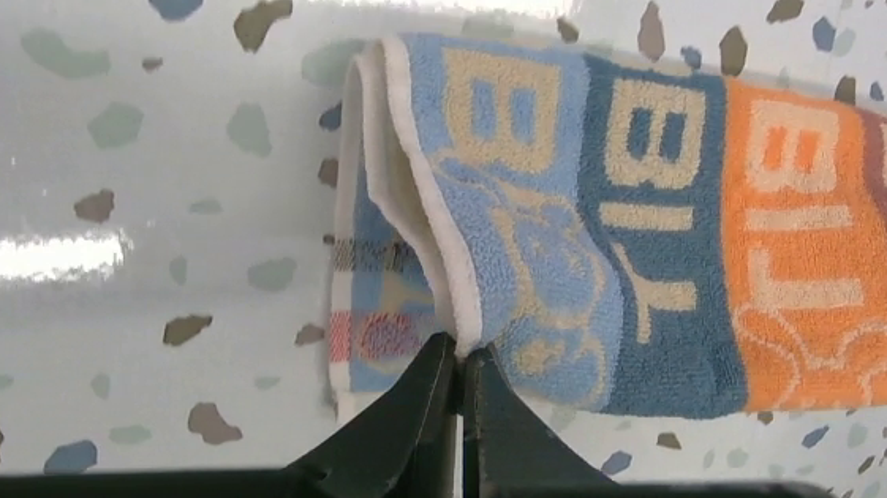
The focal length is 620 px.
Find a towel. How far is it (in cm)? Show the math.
Position in the image: (666, 244)
Endpoints: (660, 73), (660, 414)
Apparent span = 414 - 73 = 341 px
True span ~ 11.1 cm
Distance from the camera = focal length * true span / apparent span = 620 * 11.1 / 341 = 20.2 cm
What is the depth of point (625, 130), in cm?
20.2
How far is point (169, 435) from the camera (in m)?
0.199
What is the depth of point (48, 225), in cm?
16.9
